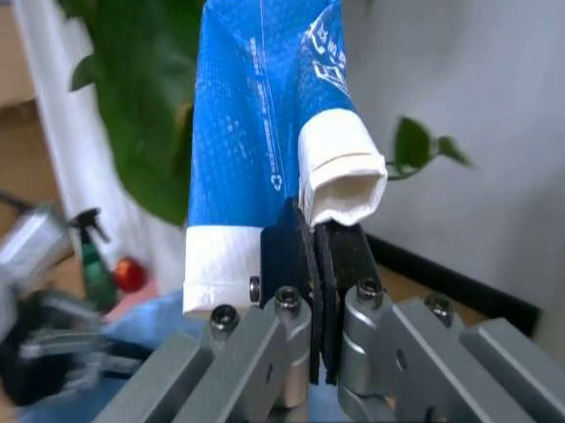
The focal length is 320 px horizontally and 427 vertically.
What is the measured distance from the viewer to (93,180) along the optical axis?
812 millimetres

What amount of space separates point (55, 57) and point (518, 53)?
99.7cm

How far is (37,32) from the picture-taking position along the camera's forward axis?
0.690 metres

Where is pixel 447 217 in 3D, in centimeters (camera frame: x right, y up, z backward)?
(40.7, -1.1, -78.0)

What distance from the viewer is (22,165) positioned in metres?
0.844

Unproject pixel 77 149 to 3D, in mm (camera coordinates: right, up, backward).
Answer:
(-538, 122, -785)

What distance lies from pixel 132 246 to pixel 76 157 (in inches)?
9.09

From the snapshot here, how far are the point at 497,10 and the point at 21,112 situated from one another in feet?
3.751

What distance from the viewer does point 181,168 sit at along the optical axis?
35.4 cm

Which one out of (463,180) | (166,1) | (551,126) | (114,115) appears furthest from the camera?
(463,180)

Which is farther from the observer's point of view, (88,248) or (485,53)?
(88,248)

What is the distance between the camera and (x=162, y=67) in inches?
11.95

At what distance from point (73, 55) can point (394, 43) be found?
2.464 ft

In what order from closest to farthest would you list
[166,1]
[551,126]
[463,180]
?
[166,1], [551,126], [463,180]

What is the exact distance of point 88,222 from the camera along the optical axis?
73.6 centimetres

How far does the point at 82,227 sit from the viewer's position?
74.4cm

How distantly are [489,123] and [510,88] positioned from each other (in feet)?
0.205

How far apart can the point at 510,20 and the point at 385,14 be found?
0.245 m

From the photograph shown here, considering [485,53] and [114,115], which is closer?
[114,115]

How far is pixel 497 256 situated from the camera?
73.5 centimetres

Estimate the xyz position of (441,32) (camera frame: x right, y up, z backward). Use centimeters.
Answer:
(33.9, 28.7, -67.0)

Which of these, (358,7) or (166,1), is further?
(358,7)

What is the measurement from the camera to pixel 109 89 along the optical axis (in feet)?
1.271
